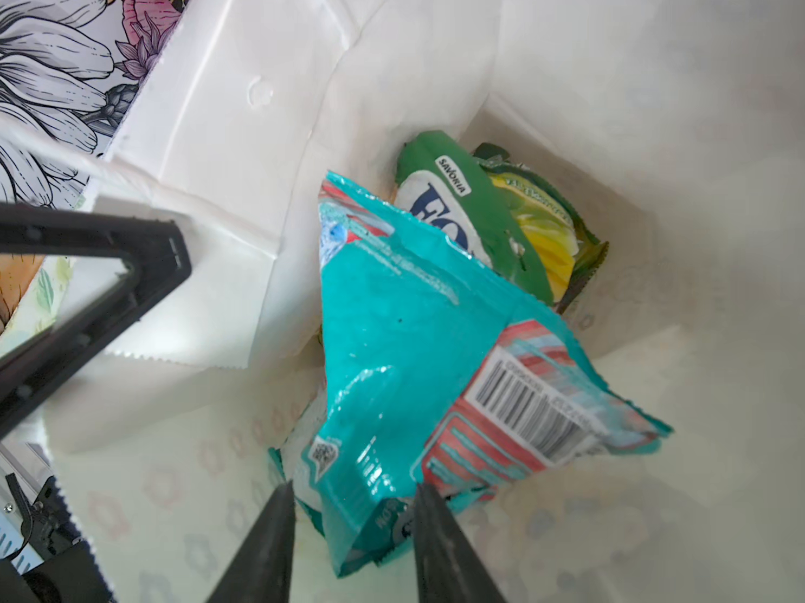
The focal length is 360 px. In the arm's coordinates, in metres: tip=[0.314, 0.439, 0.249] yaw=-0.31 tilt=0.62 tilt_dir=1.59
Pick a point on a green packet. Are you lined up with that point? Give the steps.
Green packet: at (479, 206)
Going straight down, the gripper lands at: (359, 485)
Error right in the image ≈ 0.043 m
Error up in the image ≈ 0.093 m
Image right, in the arm's axes = (cos(yaw), sin(yaw)) = (cos(-0.31), sin(-0.31)) = (0.952, -0.305)
Image up, in the arm's axes = (-sin(yaw), cos(yaw)) = (0.305, 0.952)
Move = error right · image right + error up · image up = 0.043 · (0.952, -0.305) + 0.093 · (0.305, 0.952) = (0.069, 0.075) m
New position = tip + move = (0.314, 0.439) + (0.069, 0.075) = (0.383, 0.514) m
Length of the move = √(0.069² + 0.075²) = 0.102 m
Lined up (within 0.02 m)? 0.102 ≥ 0.02, so no
